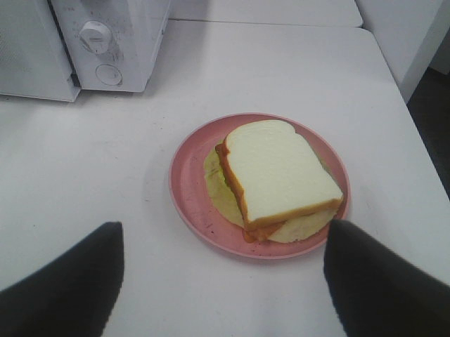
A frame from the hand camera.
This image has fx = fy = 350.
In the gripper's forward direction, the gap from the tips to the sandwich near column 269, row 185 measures 22.9 cm.
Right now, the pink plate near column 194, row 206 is 28.6 cm from the gripper tips.
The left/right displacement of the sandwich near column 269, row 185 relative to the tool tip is 5.1 cm to the right.
